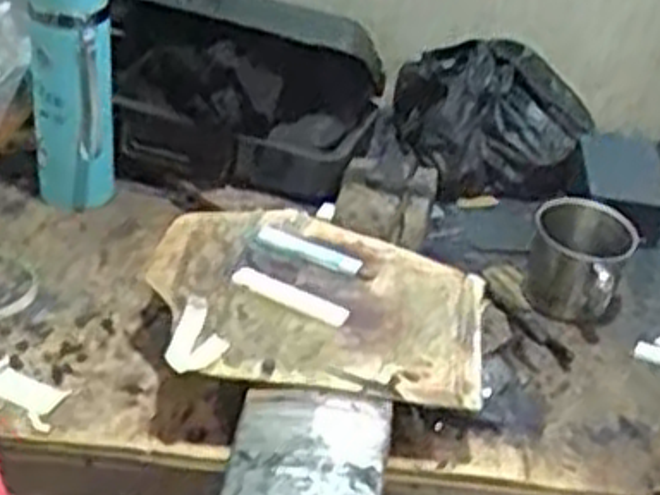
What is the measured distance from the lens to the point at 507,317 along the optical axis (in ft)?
2.882

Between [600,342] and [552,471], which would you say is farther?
[600,342]

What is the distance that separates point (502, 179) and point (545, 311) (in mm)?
161

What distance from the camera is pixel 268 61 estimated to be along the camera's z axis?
993mm

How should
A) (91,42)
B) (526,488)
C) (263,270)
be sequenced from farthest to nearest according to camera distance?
(91,42) > (263,270) > (526,488)

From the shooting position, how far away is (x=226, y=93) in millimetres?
999

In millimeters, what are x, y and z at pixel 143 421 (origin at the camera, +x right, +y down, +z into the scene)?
(-127, 120, 789)

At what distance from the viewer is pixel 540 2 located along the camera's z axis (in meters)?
1.181

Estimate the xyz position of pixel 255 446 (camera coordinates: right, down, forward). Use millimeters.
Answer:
(-46, 123, 705)

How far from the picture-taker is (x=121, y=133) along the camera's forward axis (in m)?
1.028

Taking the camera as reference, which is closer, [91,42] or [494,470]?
[494,470]

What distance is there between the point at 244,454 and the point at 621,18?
638mm

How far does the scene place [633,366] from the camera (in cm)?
85.5

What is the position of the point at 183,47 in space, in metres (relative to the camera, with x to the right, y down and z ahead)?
(-0.126, -0.173, 1.005)

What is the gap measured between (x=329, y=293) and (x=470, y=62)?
0.998 ft

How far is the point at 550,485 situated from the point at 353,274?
0.679ft

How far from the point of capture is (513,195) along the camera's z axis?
1.009 m

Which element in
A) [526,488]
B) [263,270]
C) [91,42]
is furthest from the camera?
[91,42]

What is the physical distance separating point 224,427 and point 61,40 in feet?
1.122

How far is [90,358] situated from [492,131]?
1.354 feet

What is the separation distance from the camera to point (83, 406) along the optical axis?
807 millimetres

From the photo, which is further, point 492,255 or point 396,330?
point 492,255

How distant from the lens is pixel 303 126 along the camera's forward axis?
992mm
